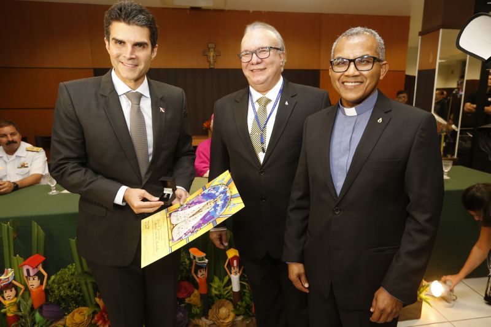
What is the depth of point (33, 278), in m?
1.99
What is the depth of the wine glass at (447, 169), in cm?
276.2
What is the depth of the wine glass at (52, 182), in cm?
245.9
